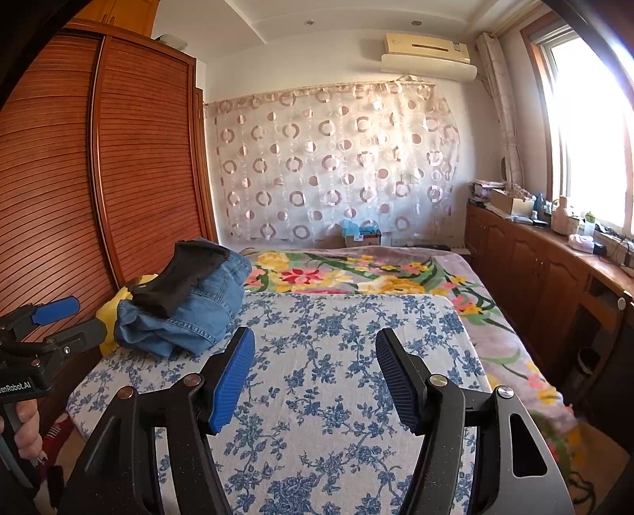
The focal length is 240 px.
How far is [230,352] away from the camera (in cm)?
9.2

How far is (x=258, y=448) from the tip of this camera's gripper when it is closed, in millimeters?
199

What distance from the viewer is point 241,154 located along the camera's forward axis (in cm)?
205.2

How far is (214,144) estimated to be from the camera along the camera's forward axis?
6.702 feet

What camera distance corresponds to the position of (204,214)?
136.5cm

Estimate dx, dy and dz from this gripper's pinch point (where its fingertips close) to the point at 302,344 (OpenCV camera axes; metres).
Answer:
(-0.023, 0.086, 0.259)

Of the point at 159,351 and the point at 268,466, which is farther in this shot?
the point at 159,351

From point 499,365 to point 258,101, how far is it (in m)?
2.505

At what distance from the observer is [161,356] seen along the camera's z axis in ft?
1.159

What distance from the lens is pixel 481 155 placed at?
66.38 inches

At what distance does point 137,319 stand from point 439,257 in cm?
146.6

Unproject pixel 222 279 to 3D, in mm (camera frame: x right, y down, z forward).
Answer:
(-182, 18, 449)

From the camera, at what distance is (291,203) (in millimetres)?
2174

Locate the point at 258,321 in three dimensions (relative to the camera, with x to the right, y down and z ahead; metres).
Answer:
(-0.110, 0.099, 0.456)

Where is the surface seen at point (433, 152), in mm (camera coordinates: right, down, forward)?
(1015, -1016, 1762)

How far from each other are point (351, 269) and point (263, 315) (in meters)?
0.892

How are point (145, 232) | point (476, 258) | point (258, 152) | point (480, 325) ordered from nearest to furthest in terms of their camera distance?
point (480, 325)
point (145, 232)
point (476, 258)
point (258, 152)

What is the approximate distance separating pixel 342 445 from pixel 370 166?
2.084 meters

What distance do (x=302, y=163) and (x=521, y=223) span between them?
1822 millimetres

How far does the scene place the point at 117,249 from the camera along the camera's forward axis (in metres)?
0.736

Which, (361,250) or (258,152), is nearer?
(361,250)

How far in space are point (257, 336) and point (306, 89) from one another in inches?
85.46

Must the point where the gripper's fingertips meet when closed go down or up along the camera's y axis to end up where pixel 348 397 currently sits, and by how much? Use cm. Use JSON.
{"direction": "down", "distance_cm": 12.8}

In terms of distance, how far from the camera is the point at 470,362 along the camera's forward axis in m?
0.297

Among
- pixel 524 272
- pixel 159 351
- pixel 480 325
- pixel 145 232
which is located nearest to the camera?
pixel 159 351

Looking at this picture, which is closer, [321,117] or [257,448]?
[257,448]

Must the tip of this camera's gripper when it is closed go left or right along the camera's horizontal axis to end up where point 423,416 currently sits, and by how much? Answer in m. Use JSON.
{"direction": "right", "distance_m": 0.033}
